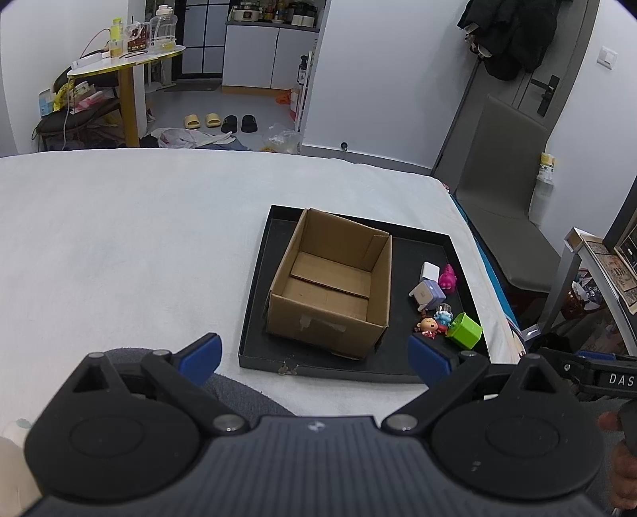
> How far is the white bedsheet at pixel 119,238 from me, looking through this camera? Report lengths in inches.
20.0
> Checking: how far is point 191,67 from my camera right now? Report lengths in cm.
252.8
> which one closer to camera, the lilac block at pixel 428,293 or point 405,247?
lilac block at pixel 428,293
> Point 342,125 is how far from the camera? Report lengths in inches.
64.7
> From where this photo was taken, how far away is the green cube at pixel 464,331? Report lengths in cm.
45.8
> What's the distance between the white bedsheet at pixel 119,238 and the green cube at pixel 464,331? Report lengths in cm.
67.4
